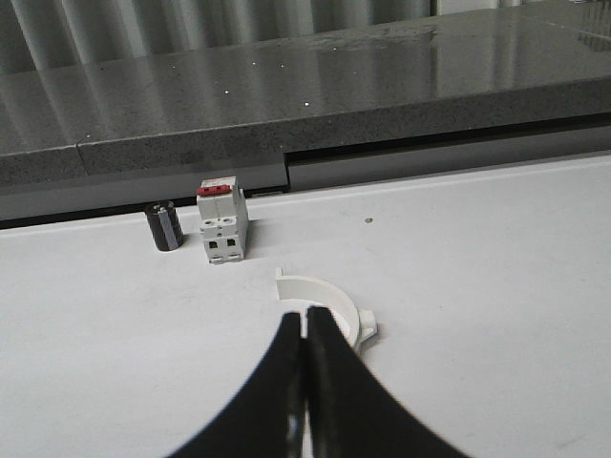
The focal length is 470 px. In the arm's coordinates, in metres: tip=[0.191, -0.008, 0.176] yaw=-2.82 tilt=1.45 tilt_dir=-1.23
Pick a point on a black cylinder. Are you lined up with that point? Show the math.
Black cylinder: pixel (162, 217)
Spot straight below the gripper: below the picture
Gap right in the picture ≈ -0.164 m
Gap up in the picture ≈ 0.332 m
Picture right, in the arm's axes = (cos(yaw), sin(yaw)) = (cos(-2.82), sin(-2.82)) = (-0.949, -0.316)
Picture up, in the arm's axes = (-sin(yaw), cos(yaw)) = (0.316, -0.949)
Move = gap right × picture right + gap up × picture up = -0.164 × (-0.949, -0.316) + 0.332 × (0.316, -0.949) = (0.261, -0.263) m
Target = tip + move = (0.191, -0.008) + (0.261, -0.263) = (0.452, -0.271) m
Length of the move = √(0.261² + (-0.263)²) = 0.371 m
Lined up (within 0.02 m)? 0.371 ≥ 0.02, so no
